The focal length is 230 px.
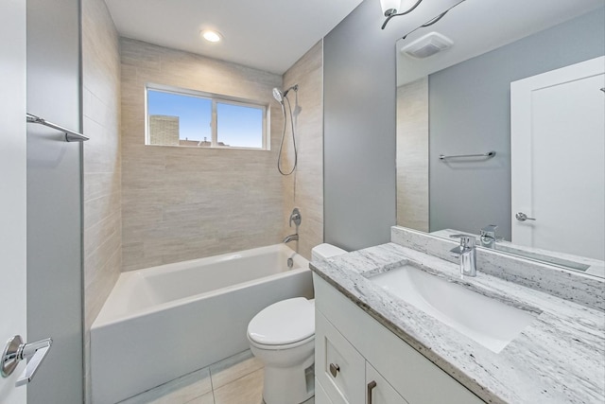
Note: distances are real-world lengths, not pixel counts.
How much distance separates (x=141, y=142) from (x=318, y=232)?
1790mm

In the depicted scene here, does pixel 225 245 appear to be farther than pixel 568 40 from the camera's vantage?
Yes

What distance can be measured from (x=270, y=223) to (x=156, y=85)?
1.76 meters

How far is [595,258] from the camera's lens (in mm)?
728

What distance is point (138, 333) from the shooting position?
1.43 metres

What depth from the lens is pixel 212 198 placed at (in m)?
2.38

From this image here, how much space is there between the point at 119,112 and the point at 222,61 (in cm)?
107

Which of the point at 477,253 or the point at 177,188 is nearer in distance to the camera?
the point at 477,253

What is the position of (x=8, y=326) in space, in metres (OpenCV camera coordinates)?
(-0.53, 0.23, 0.42)

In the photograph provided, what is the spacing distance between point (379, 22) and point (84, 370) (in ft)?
8.78

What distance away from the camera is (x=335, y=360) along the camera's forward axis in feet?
2.89

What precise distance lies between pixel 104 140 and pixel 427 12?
212 cm

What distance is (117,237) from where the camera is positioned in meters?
1.90

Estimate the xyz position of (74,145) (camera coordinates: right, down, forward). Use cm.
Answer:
(-116, -29, 117)

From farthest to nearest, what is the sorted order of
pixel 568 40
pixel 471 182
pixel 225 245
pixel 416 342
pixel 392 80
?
pixel 225 245, pixel 392 80, pixel 471 182, pixel 568 40, pixel 416 342

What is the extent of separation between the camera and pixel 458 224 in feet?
3.56

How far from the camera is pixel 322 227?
6.82 feet

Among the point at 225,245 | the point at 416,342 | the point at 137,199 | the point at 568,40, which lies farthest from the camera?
the point at 225,245

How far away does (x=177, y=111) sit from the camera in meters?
2.34

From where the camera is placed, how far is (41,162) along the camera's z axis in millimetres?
894

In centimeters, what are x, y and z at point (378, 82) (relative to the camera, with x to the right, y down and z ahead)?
(50, -77, 150)

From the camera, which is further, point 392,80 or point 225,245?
point 225,245

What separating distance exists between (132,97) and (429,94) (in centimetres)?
232
